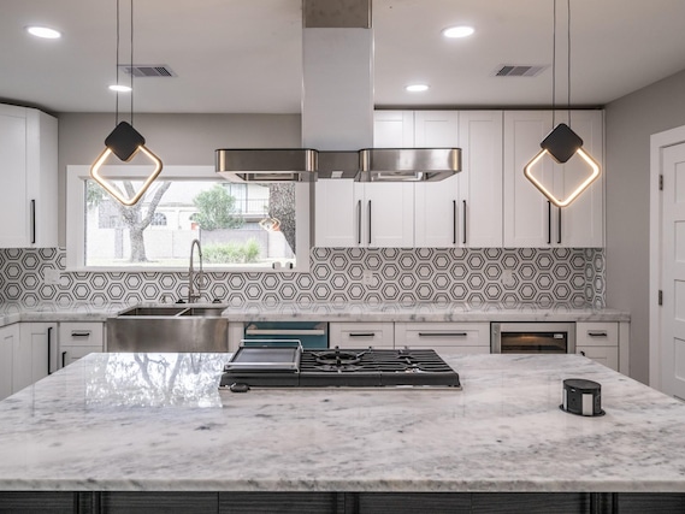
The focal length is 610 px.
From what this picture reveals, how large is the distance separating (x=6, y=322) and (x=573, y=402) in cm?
369

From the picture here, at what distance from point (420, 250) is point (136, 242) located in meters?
2.33

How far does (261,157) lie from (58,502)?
133cm

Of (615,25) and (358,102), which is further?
(615,25)

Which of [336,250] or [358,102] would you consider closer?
[358,102]

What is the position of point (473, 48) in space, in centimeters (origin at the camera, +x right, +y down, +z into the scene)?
(70, -111, 324)

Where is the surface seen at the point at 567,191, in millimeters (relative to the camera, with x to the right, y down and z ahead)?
(1700, -491, 4577)

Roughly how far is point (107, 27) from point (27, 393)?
177 cm

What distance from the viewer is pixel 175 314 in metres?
4.66

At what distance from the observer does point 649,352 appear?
3.95 metres

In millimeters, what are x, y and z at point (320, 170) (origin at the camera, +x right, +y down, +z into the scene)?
(-89, -356, 2494)

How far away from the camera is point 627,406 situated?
192cm

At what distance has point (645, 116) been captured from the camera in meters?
3.99

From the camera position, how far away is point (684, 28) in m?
2.91

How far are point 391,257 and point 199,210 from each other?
63.8 inches

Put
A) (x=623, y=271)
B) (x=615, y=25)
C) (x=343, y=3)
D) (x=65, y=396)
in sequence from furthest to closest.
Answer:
(x=623, y=271) > (x=615, y=25) > (x=343, y=3) > (x=65, y=396)

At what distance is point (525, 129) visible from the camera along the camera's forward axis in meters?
4.53

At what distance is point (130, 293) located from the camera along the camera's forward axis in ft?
16.0

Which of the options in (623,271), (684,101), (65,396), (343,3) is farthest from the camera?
(623,271)

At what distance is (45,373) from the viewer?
14.0 feet

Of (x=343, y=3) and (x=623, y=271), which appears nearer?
(x=343, y=3)

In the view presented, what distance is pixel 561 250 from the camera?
16.0ft

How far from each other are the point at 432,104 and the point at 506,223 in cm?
105
